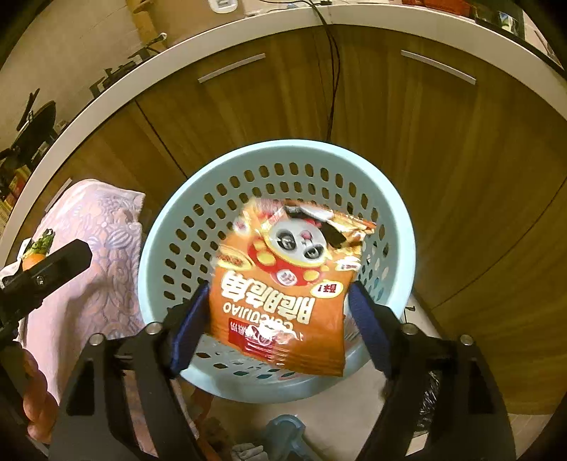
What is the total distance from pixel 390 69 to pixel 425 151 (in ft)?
0.577

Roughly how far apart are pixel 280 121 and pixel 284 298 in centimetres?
48.1

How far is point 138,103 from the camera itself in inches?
11.88

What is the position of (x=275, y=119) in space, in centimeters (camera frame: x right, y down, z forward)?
(-1.7, -26.5, 47.4)

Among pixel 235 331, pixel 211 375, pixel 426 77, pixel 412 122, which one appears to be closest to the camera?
pixel 235 331

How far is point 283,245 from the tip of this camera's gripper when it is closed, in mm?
28

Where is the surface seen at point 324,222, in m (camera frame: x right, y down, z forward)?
(0.026, -0.005, 0.136)

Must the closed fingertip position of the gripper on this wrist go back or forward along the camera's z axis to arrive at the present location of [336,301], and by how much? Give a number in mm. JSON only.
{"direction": "back", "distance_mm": 32}

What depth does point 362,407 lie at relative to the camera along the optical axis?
0.519 m

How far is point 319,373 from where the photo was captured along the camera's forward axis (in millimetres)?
88

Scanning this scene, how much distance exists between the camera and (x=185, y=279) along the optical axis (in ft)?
0.841

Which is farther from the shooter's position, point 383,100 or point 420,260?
point 420,260

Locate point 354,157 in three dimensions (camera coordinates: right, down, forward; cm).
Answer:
(7.4, -7.6, 20.8)

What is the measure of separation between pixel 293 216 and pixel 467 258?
17.33 inches

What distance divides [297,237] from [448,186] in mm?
374

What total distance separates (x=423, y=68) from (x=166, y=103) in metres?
0.472

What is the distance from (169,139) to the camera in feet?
1.295

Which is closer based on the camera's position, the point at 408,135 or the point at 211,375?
the point at 211,375

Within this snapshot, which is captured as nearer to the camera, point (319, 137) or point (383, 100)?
point (383, 100)

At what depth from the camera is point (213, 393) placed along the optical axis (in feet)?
0.394

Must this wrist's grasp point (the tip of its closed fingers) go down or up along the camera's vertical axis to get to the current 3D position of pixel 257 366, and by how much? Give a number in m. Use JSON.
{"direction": "down", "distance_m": 0.097}

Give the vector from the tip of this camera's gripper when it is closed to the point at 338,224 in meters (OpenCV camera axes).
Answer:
(0.034, -0.041, 0.005)

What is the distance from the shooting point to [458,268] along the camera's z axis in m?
0.383

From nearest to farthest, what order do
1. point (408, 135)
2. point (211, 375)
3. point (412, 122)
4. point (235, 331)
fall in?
point (235, 331) → point (211, 375) → point (412, 122) → point (408, 135)

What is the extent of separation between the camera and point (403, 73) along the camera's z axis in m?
0.270

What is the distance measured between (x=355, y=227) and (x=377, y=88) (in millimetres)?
401

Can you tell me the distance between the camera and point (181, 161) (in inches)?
17.68
